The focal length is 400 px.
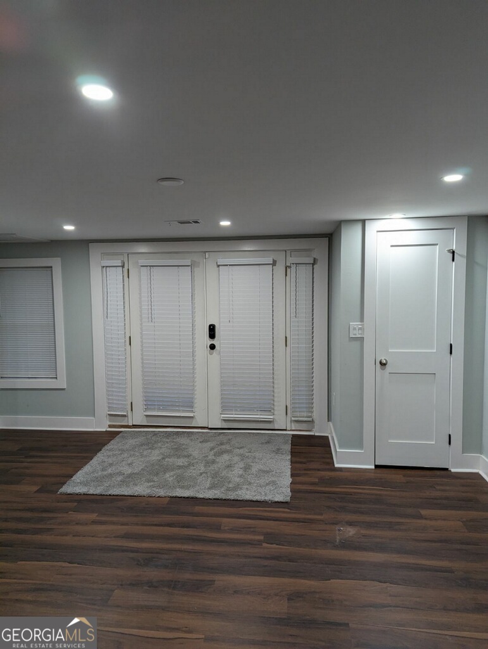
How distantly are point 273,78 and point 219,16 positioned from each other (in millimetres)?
291

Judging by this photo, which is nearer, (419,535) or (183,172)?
(183,172)

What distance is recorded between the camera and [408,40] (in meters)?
0.97

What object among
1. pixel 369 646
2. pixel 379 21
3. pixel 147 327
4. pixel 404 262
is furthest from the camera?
pixel 147 327

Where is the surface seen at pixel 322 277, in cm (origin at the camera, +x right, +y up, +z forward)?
(88, 53, 442)

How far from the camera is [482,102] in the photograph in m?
1.30

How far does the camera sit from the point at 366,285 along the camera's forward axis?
11.7 feet

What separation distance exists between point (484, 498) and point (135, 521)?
2.66m

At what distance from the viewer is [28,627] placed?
1911mm

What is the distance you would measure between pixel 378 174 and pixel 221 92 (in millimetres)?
1202

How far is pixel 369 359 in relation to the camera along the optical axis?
11.8 feet

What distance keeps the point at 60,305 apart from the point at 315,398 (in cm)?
322

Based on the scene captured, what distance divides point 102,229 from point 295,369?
254 cm

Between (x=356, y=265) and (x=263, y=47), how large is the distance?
9.14 ft

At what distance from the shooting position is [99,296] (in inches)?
186

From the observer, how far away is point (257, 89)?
47.1 inches

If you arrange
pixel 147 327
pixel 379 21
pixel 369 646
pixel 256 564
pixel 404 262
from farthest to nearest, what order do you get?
pixel 147 327 > pixel 404 262 > pixel 256 564 > pixel 369 646 > pixel 379 21

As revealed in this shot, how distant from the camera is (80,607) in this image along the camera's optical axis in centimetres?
202

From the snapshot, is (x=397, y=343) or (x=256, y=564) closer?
(x=256, y=564)

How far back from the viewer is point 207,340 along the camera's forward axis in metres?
4.66

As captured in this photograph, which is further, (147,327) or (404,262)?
(147,327)

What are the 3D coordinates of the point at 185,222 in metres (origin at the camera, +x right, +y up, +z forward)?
(-0.53, 0.92, 3.60)

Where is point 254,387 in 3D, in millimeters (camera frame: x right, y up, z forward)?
(118, -735, 4613)
